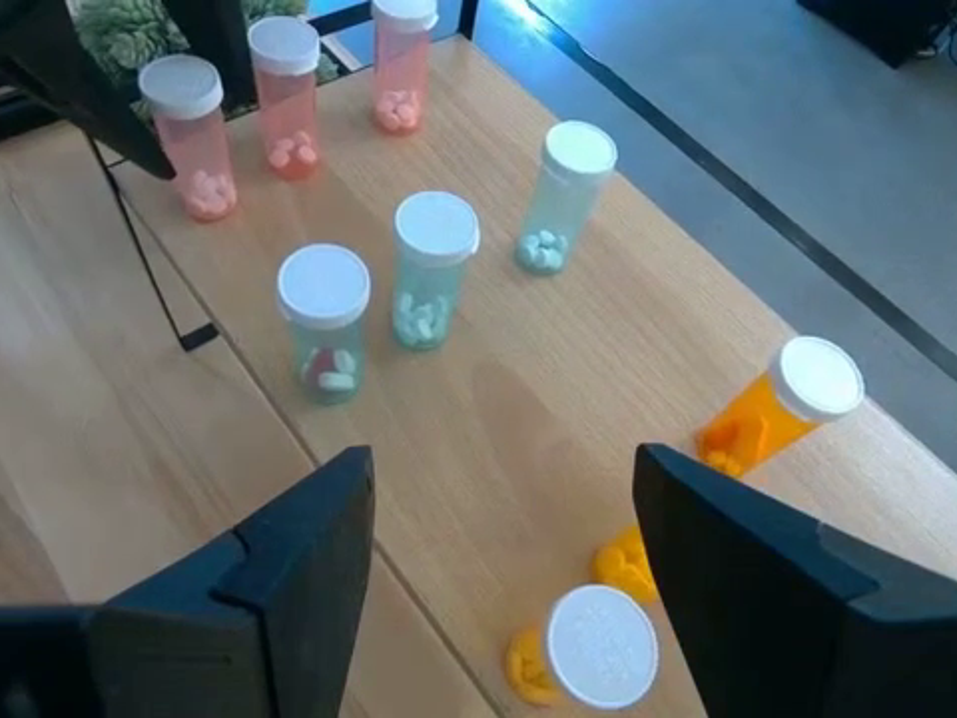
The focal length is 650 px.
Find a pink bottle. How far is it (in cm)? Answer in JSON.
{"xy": [182, 86], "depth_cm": 23.9}
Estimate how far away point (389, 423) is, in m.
0.234
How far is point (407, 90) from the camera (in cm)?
29.4
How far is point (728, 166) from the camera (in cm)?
184.9
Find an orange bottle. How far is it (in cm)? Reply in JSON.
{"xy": [810, 387], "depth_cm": 18.9}
